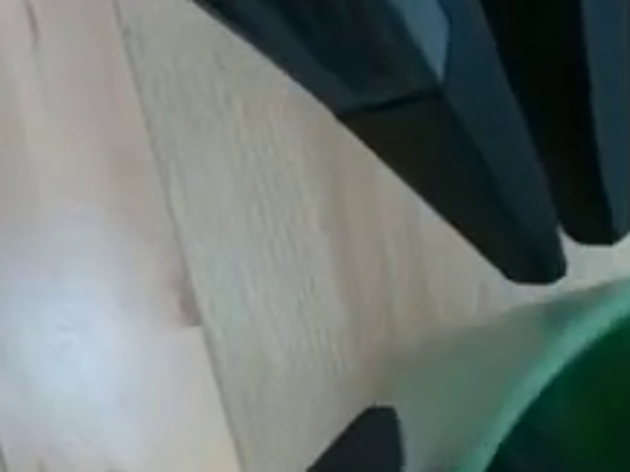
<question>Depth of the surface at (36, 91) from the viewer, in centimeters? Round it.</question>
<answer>36 centimeters or so.</answer>
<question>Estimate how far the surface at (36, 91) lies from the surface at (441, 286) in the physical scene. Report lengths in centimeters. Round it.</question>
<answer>21 centimeters</answer>
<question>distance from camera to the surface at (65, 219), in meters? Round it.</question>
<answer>I'd estimate 0.36 meters.</answer>
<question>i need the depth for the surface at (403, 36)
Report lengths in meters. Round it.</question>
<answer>Close to 0.12 meters.</answer>
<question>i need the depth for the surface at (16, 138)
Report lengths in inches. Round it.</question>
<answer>About 14 inches.</answer>
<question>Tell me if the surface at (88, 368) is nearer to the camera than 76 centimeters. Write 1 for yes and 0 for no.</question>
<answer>1</answer>
